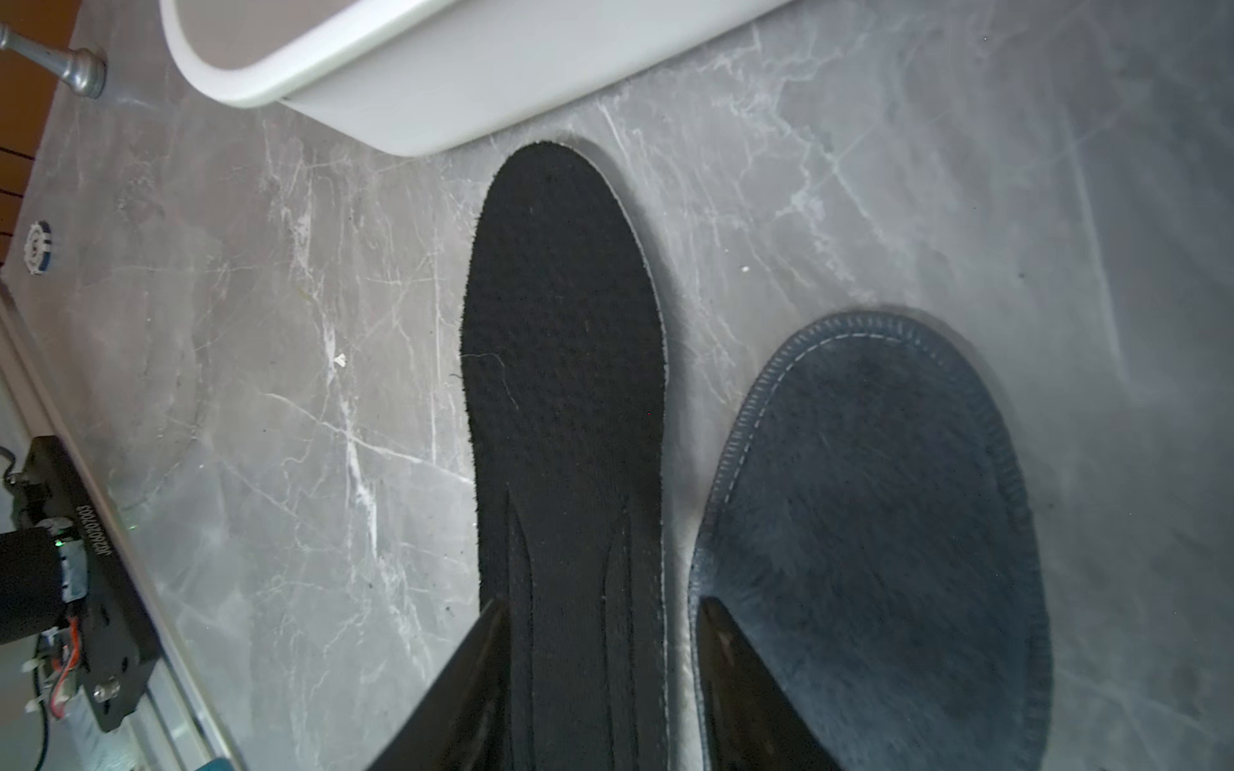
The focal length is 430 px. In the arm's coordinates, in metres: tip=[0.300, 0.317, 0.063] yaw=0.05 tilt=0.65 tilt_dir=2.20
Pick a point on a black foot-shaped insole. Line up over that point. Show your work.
Black foot-shaped insole: at (563, 344)
Where the gripper would land: (663, 556)
Gap right in the picture ≈ -0.035 m
Gap up in the picture ≈ 0.066 m
Picture right, in the arm's axes = (cos(yaw), sin(yaw)) = (cos(0.05), sin(0.05)) = (0.999, 0.050)
Picture up, in the arm's axes = (-sin(yaw), cos(yaw)) = (-0.050, 0.999)
Move = gap right * picture right + gap up * picture up = -0.035 * (0.999, 0.050) + 0.066 * (-0.050, 0.999) = (-0.038, 0.064) m
New position = tip + move = (0.300, 0.317) + (-0.038, 0.064) = (0.262, 0.381) m
Length of the move = sqrt((-0.038)^2 + 0.064^2) = 0.074 m
Already lined up (within 0.02 m)? 0.074 >= 0.02, so no
